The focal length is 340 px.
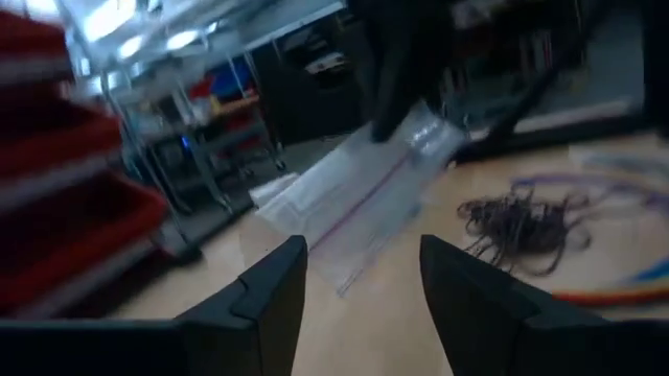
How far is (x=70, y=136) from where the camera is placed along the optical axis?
3.499 feet

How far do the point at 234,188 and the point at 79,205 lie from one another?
3002 millimetres

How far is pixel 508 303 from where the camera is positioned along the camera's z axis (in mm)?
64

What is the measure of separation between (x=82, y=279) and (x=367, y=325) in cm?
117.8

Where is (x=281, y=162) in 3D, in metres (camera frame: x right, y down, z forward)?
(-0.770, -0.396, 4.739)

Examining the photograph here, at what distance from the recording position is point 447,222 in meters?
0.431

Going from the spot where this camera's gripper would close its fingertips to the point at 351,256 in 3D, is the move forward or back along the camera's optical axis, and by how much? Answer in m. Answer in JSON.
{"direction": "forward", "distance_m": 0.050}

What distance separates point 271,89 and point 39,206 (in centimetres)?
395.1

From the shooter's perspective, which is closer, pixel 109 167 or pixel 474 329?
pixel 474 329

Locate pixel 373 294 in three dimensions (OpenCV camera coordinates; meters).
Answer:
(0.038, 0.106, 0.346)

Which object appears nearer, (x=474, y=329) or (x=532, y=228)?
(x=474, y=329)

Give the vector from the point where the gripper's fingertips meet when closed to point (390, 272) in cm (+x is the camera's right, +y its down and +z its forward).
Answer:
(4.9, 7.0, 26.2)

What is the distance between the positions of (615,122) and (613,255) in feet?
1.069

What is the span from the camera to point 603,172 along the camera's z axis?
1.357ft

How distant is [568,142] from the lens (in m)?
0.528

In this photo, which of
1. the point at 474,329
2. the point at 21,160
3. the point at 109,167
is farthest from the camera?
the point at 109,167

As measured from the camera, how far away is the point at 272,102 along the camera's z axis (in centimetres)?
485.3

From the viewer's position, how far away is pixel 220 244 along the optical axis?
0.628 metres

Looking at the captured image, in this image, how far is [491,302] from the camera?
0.221 feet

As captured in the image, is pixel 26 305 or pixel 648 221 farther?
pixel 26 305

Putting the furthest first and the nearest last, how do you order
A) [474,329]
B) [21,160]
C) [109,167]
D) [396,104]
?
[109,167]
[21,160]
[396,104]
[474,329]

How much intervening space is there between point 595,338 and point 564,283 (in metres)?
0.285

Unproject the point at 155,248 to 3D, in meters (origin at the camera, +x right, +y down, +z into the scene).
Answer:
(-0.709, 0.224, 1.313)

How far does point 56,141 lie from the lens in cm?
103.0

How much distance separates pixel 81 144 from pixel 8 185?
0.734 feet

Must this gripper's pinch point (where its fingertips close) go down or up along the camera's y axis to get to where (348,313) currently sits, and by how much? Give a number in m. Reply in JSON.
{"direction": "down", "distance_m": 0.102}

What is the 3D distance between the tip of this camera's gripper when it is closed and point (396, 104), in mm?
116
